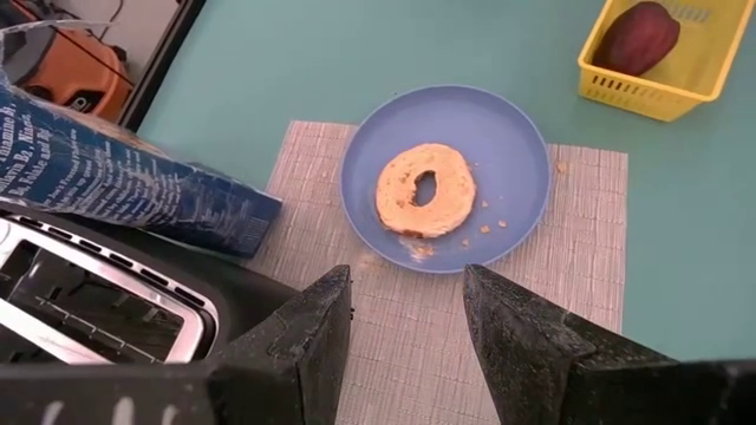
[request] Which arrow key, right or left, moves a cursor on this image from the fruit at <639, 40> toward the browned bagel?
Options: right | left
[reply] left
[request] Imagine showing someone this image flipped left-to-right; which object would they see farther right, the browned bagel or the fruit at <639, 40>?
Options: the fruit | the browned bagel
[reply] the browned bagel
[request] If the image is revealed gradually from the bottom up, which of the fruit at <639, 40> or the browned bagel appears last?
Options: the fruit | the browned bagel
[reply] the fruit
[request] Would a line sliding down from the top of the photo reach the browned bagel before the fruit at <639, 40>?
Options: no | yes
[reply] no
